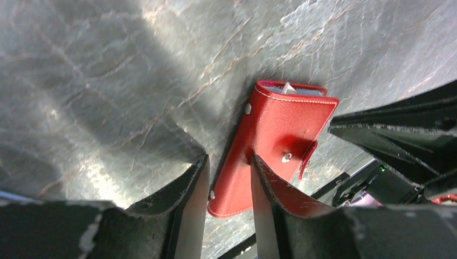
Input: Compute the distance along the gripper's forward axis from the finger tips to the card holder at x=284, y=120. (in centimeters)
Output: ~1.7 centimeters.
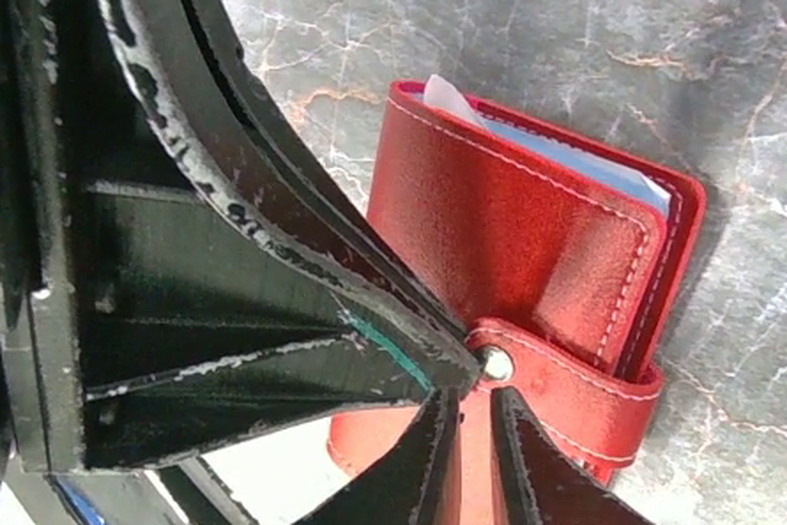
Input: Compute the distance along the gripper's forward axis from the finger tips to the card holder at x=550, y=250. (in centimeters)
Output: ~2.6 centimeters.
